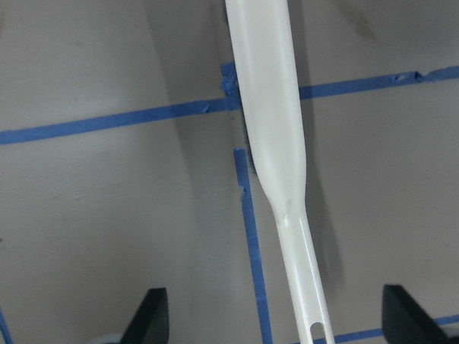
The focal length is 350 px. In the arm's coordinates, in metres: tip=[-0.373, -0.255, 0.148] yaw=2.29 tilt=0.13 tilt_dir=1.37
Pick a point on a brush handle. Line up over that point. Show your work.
Brush handle: pixel (257, 9)
Where the gripper would land: (246, 199)
Error right in the image ≈ 0.005 m
Error up in the image ≈ 0.141 m
Image right, in the arm's axes = (cos(yaw), sin(yaw)) = (cos(2.29), sin(2.29)) = (-0.659, 0.752)
Image up, in the arm's axes = (-sin(yaw), cos(yaw)) = (-0.752, -0.659)
Move = error right × image right + error up × image up = 0.005 × (-0.659, 0.752) + 0.141 × (-0.752, -0.659) = (-0.109, -0.089) m
Goal = tip + move = (-0.373, -0.255) + (-0.109, -0.089) = (-0.482, -0.344) m
Length of the move = √((-0.109)² + (-0.089)²) = 0.141 m
Lined up to begin with (within 0.02 m)? 0.141 ≥ 0.02, so no
